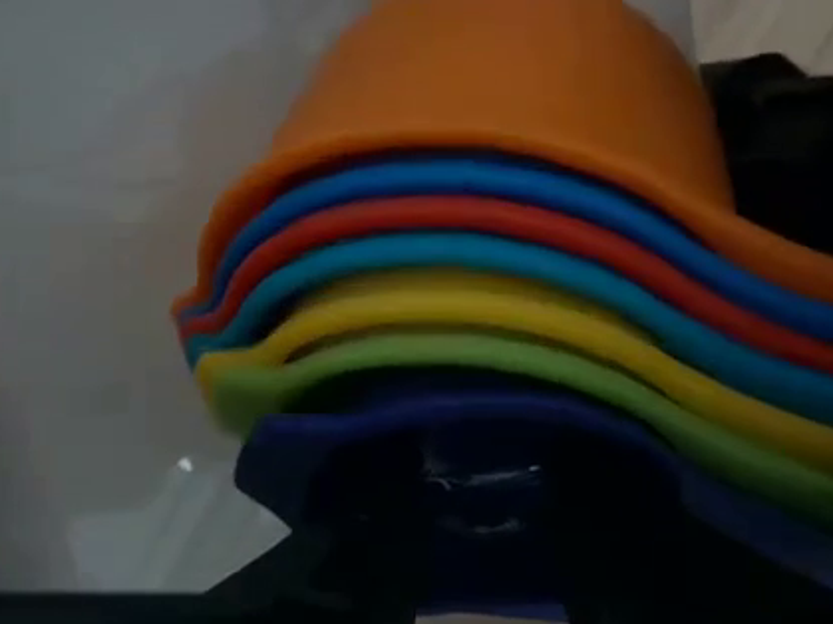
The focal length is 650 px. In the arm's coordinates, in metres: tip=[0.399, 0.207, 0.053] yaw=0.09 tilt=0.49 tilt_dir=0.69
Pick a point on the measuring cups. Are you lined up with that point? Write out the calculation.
Measuring cups: pixel (472, 299)
Spot straight below the gripper: (495, 475)
Error right in the image ≈ -0.013 m
Error up in the image ≈ 0.029 m
Image right, in the arm's axes = (cos(yaw), sin(yaw)) = (cos(0.09), sin(0.09)) = (0.996, 0.090)
Image up, in the arm's axes = (-sin(yaw), cos(yaw)) = (-0.090, 0.996)
Move = error right × image right + error up × image up = -0.013 × (0.996, 0.090) + 0.029 × (-0.090, 0.996) = (-0.016, 0.028) m
Goal = tip + move = (0.399, 0.207) + (-0.016, 0.028) = (0.383, 0.235) m
Length of the move = √((-0.016)² + 0.028²) = 0.032 m
Lined up (within 0.02 m)? 0.032 ≥ 0.02, so no
